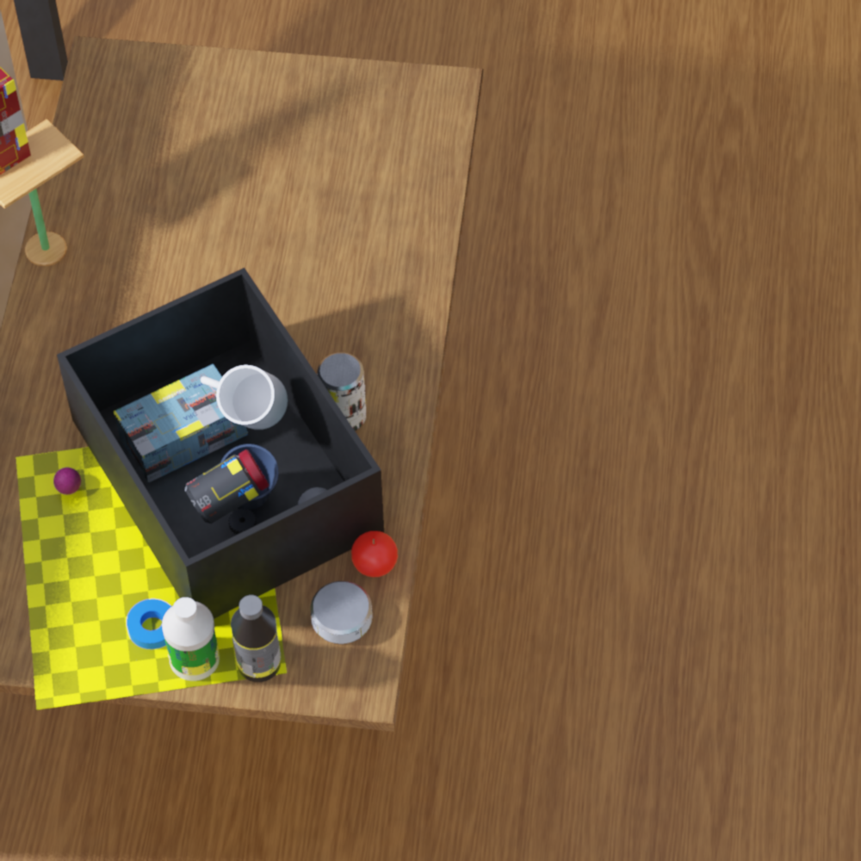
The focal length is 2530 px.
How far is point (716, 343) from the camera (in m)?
4.509
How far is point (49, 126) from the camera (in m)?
3.743
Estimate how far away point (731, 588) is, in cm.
423.9
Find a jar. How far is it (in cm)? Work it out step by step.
Location: (226, 486)
Edges: (194, 506), (257, 467)
Apparent size = sqrt((257 - 194)^2 + (506 - 467)^2) = 74 px
Physical size: about 10.2 cm
Distance = focal length * physical size / apparent size = 2530 * 10.2 / 74 = 348.7 cm
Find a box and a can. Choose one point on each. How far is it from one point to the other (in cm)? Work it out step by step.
Box: at (176, 425), depth: about 362.2 cm
Can: at (345, 385), depth: about 360.0 cm
Difference across the image: about 25.0 cm
Depth difference = 362.2 - 360.0 = 2.2 cm
Distance = sqrt(difference across the image^2 + depth difference^2) = sqrt(25.0^2 + 2.2^2) = 25.1 cm
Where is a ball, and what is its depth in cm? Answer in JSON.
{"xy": [67, 480], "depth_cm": 361.7}
